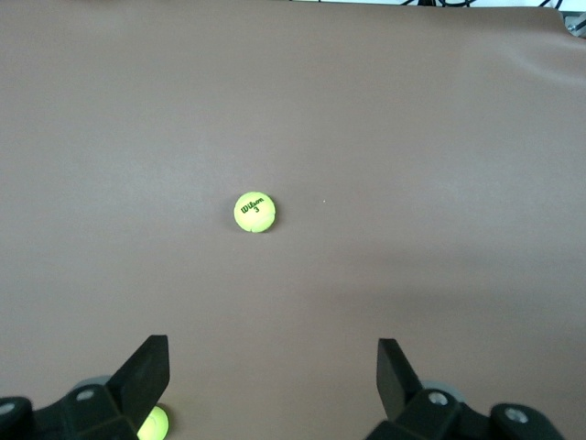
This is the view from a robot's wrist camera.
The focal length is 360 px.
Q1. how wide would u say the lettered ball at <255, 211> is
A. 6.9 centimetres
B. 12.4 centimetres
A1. A.

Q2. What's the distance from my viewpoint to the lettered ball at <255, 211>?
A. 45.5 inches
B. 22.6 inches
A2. B.

